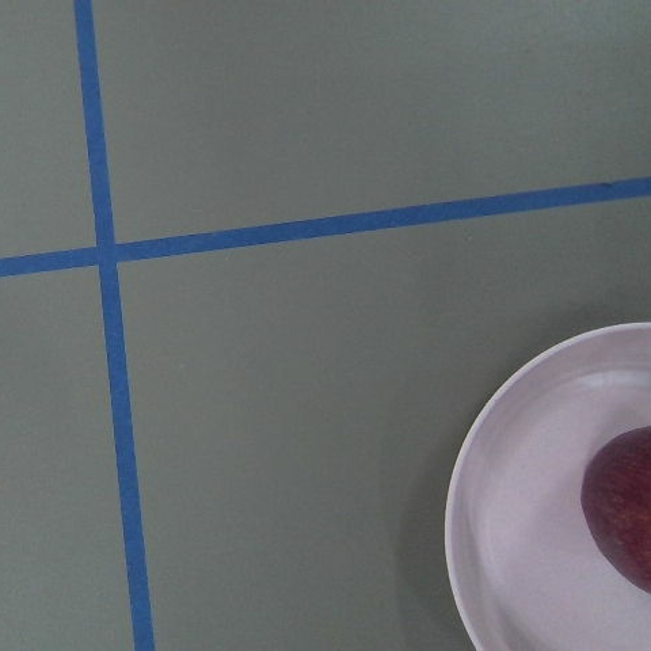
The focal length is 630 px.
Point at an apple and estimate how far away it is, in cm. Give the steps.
Position in the image: (639, 510)
Edges: (629, 431), (629, 581)
Size in pixels = 581 - 431 = 150 px
Real size ≈ 6.5 cm
Depth = focal length · real size / size in pixels = 630 · 6.5 / 150 = 27.3 cm
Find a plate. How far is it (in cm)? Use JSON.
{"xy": [517, 502], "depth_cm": 31.5}
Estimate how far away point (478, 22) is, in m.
0.34
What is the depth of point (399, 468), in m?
0.33
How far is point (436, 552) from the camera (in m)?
0.32
